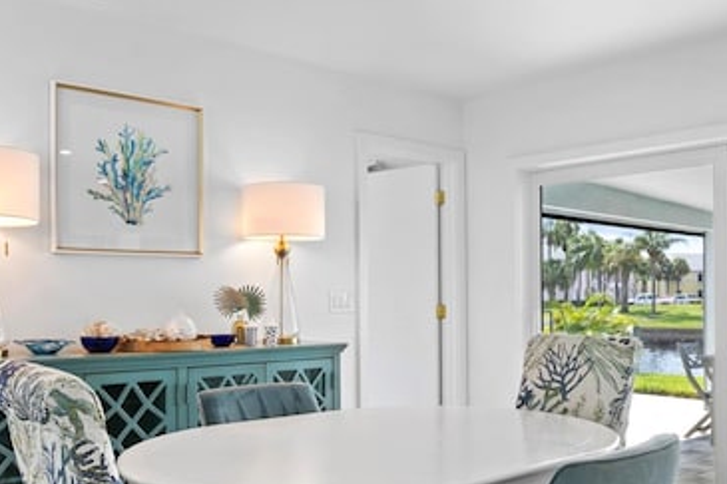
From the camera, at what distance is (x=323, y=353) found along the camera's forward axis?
3682 mm

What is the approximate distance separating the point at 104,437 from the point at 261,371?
79.2 inches

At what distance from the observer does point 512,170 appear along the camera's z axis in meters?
4.73

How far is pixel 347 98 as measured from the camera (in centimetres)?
445

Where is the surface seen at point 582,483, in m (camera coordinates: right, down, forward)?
(0.41, 0.45, 1.41)

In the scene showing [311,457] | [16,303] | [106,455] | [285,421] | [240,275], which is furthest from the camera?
[240,275]

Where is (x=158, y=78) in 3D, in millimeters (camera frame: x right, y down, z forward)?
(-942, -747, 3712)

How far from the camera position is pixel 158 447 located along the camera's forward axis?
2.05 m

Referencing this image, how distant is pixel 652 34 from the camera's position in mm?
3756

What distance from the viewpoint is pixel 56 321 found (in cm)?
334

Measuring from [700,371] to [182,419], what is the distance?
260cm

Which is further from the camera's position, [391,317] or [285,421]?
[391,317]

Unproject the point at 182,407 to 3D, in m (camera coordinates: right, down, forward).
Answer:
(-0.73, 0.67, 3.18)

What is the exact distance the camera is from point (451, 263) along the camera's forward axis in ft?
16.1

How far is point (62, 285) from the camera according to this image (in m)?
3.37

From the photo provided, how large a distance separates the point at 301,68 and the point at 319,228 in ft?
3.12

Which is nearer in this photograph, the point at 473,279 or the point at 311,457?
the point at 311,457

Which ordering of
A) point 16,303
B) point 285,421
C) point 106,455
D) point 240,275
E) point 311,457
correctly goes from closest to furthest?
point 106,455, point 311,457, point 285,421, point 16,303, point 240,275

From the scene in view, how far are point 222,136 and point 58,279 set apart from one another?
1.06 meters

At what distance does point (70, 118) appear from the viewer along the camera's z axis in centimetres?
343

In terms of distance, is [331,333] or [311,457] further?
[331,333]

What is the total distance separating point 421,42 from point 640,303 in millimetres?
1864

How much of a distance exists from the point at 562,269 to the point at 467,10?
6.03 ft
